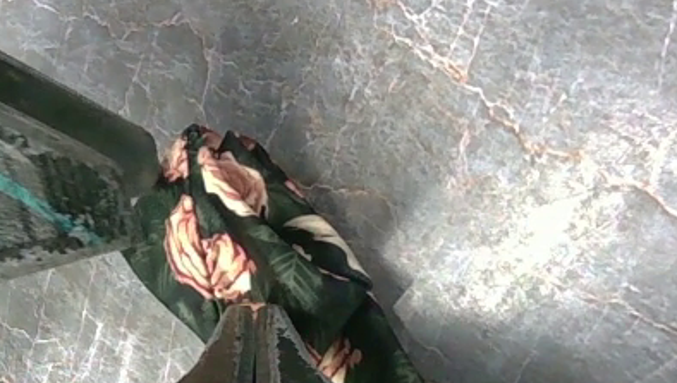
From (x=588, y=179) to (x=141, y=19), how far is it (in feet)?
0.391

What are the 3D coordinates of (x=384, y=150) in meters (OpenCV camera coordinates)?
(0.009, -0.008, 0.150)

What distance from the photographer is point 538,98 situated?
134 mm

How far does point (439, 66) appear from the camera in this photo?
144 mm

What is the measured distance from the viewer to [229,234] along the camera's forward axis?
0.143 m

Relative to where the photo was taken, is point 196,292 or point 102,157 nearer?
point 102,157

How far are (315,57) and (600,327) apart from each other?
0.078m

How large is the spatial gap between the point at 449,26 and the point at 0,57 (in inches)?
3.48

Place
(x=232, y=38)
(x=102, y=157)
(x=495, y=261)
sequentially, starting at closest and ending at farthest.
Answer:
(x=102, y=157)
(x=495, y=261)
(x=232, y=38)

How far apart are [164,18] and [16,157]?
0.090 metres

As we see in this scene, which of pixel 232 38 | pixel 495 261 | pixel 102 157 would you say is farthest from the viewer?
pixel 232 38

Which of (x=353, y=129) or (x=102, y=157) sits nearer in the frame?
(x=102, y=157)

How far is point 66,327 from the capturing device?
204mm

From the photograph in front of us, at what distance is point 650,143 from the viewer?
0.123 m

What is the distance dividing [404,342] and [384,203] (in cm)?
2.8

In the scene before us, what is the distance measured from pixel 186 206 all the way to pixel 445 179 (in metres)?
0.051

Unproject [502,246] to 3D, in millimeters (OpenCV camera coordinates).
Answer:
(29, 10, 136)

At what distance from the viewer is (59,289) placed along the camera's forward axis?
0.674ft

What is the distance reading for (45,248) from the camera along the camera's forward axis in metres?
0.109

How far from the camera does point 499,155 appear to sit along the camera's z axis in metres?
0.137

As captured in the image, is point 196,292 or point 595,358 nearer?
point 595,358

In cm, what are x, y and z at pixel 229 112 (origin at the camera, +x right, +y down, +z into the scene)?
(-2.6, -1.8, 17.3)

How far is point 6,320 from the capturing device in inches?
8.69
